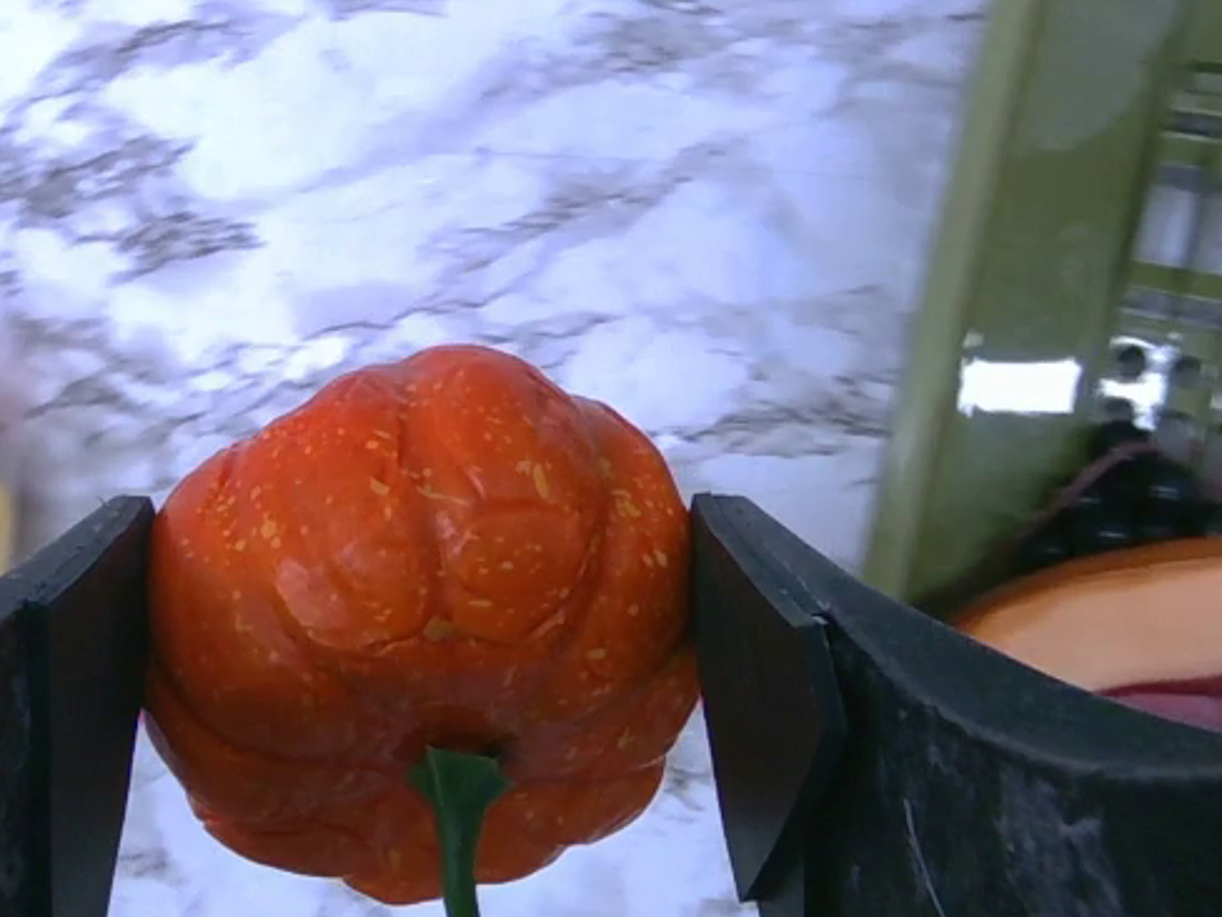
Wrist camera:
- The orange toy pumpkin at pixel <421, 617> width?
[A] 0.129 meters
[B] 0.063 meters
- B
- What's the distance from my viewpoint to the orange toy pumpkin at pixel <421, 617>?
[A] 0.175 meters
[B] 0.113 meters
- B
